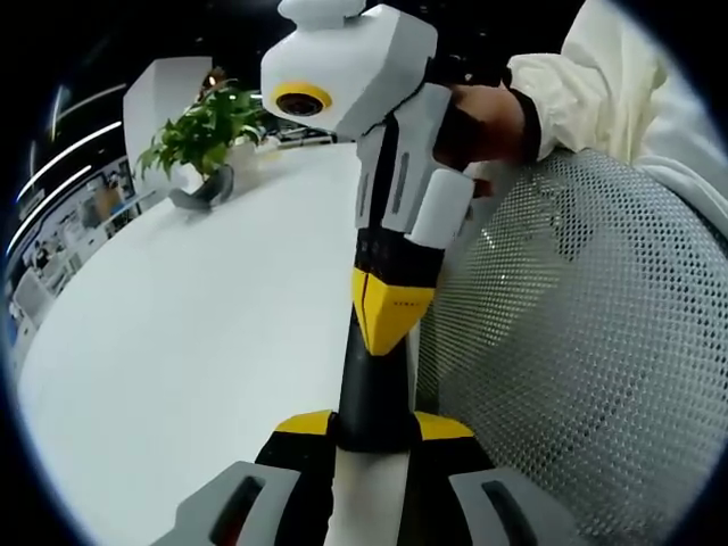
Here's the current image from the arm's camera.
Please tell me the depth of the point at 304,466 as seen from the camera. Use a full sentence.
The point at 304,466 has a depth from the camera of 60 mm.
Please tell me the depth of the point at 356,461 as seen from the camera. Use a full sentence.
The point at 356,461 has a depth from the camera of 105 mm.
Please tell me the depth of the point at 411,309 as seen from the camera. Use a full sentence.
The point at 411,309 has a depth from the camera of 116 mm.
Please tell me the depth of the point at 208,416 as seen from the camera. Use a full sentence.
The point at 208,416 has a depth from the camera of 119 mm.
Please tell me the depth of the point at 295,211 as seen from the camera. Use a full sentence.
The point at 295,211 has a depth from the camera of 370 mm.
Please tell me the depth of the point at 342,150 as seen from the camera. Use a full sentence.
The point at 342,150 has a depth from the camera of 904 mm.
